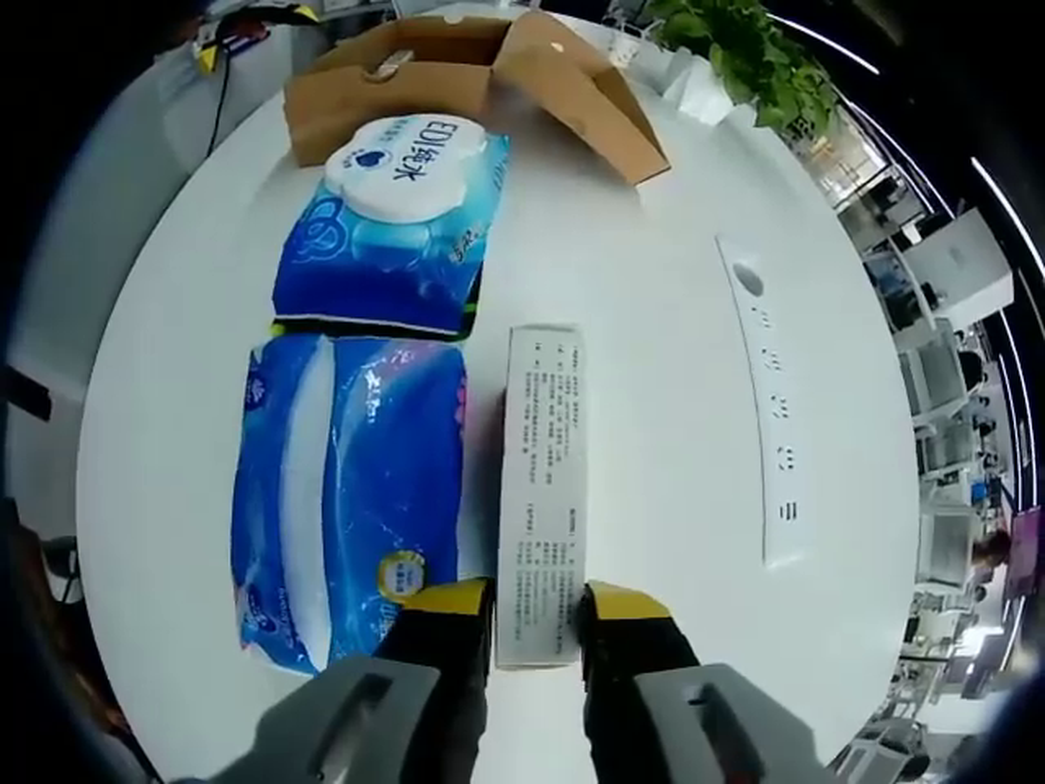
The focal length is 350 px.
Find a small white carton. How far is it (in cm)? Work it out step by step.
Pixel: (546, 448)
Edge pixels: (502, 495), (585, 498)
Size in pixels = sqrt((585 - 502)**2 + (498 - 495)**2) = 83 px
True size ~ 2.6 cm
Depth = focal length * true size / size in pixels = 350 * 2.6 / 83 = 11.0 cm
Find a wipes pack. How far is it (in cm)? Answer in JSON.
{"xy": [346, 498], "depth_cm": 9.2}
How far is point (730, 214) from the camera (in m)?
0.293
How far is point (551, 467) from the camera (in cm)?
10.7
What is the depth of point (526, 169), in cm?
22.5
